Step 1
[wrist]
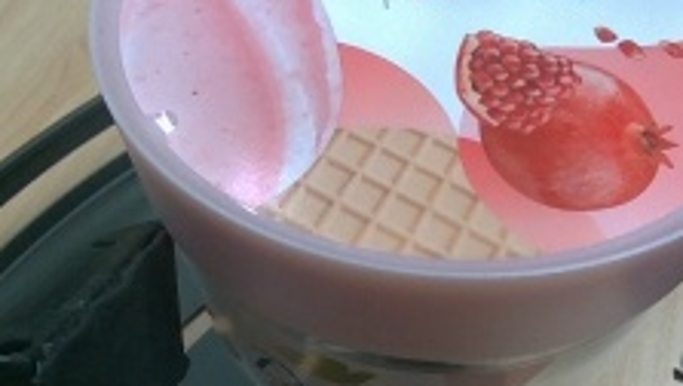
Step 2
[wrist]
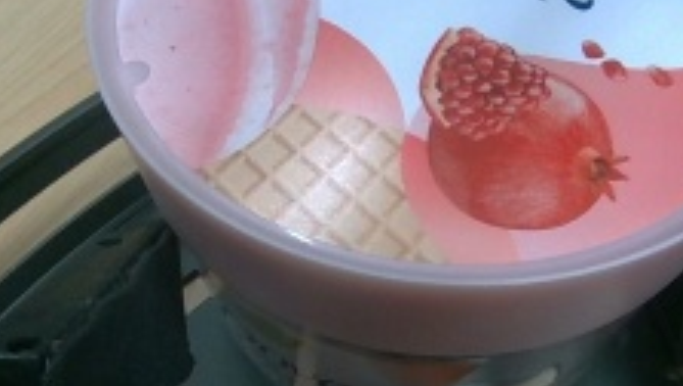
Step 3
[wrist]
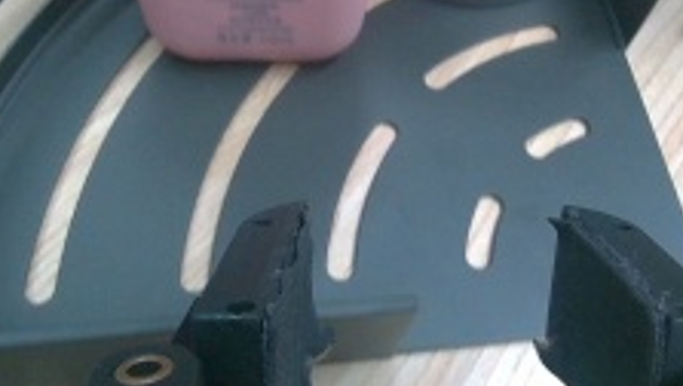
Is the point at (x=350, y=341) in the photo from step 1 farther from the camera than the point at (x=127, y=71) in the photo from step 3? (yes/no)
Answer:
no
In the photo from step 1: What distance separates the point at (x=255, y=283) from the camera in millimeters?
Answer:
74 millimetres
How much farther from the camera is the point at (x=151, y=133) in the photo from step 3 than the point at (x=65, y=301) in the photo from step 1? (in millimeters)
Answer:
131 millimetres
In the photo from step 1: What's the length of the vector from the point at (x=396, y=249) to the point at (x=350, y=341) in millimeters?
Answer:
16 millimetres
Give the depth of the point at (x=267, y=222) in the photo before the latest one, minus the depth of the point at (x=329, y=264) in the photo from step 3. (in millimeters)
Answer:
-125 millimetres
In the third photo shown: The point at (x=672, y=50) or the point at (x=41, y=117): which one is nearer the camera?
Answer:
the point at (x=41, y=117)
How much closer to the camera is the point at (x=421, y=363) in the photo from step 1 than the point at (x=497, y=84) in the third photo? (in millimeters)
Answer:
151 millimetres
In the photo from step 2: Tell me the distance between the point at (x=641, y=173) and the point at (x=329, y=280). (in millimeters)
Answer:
34 millimetres
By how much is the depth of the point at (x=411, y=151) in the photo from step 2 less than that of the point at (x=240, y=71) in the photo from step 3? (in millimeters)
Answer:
153 millimetres
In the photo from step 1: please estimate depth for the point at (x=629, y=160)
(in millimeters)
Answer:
68 millimetres
